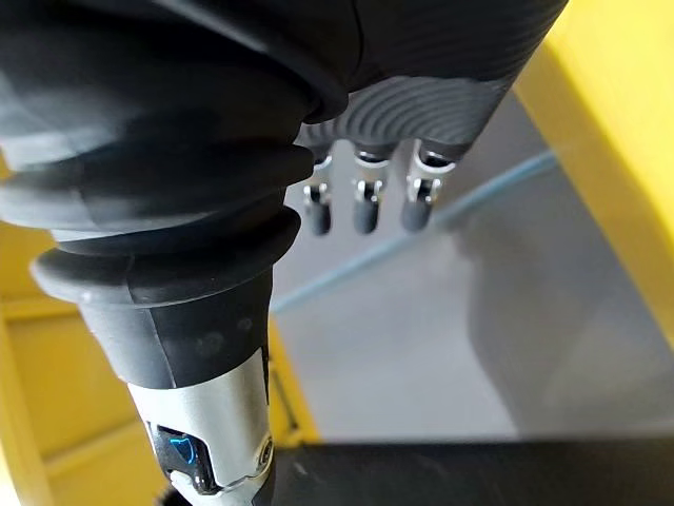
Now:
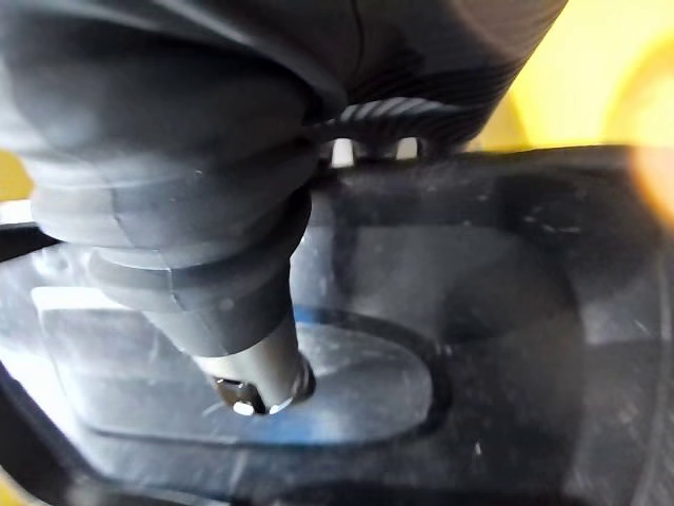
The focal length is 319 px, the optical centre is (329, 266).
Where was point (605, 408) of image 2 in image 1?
out of view
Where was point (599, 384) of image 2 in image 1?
out of view
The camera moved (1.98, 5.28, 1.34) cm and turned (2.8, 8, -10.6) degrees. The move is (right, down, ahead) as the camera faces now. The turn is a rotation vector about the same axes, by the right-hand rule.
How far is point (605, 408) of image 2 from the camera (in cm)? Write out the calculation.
In image 1: out of view, so can't triangulate
Depth ~ 10.7 cm
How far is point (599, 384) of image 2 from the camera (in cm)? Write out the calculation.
In image 1: out of view, so can't triangulate
Depth ~ 10.7 cm
